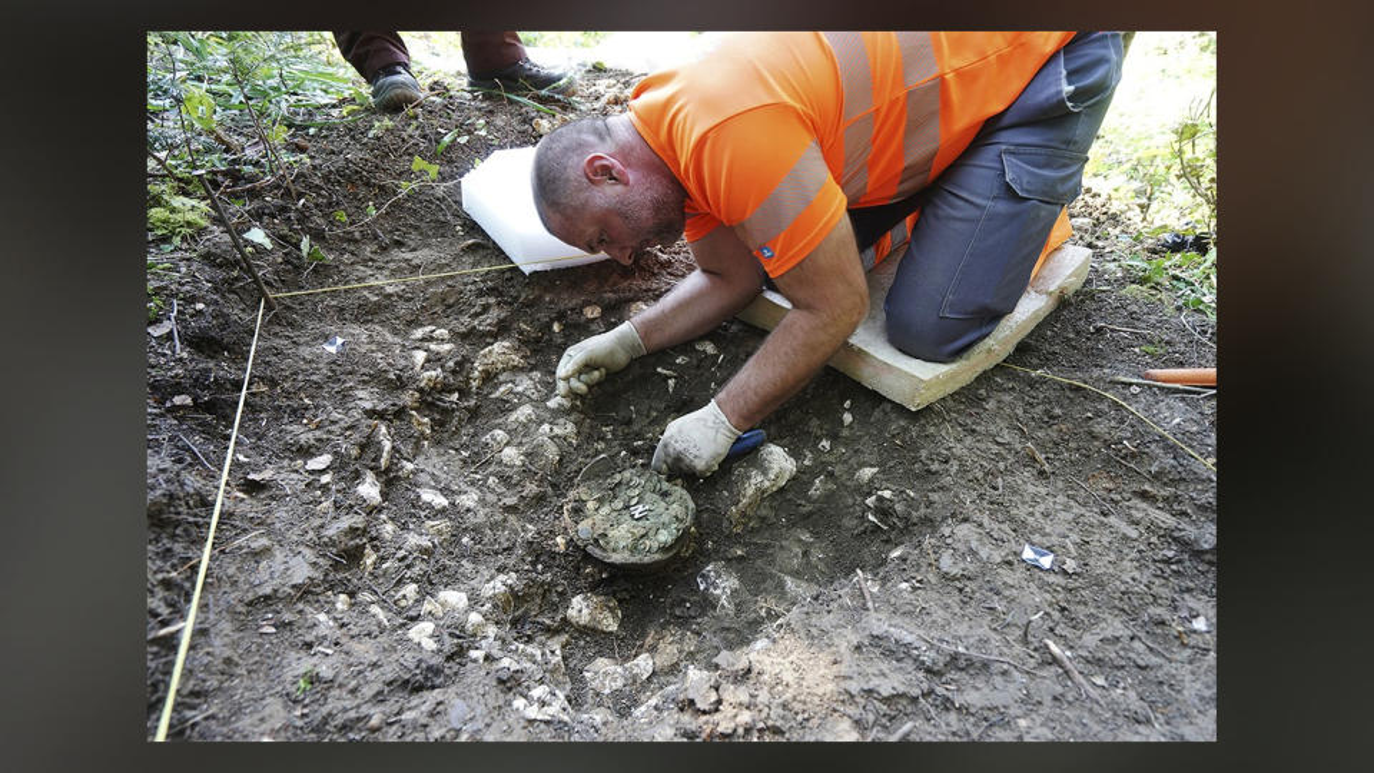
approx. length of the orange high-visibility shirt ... 71 centimeters
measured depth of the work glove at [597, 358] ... 174 centimeters
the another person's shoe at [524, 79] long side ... 28 centimeters
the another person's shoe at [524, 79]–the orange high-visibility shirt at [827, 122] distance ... 109 centimeters
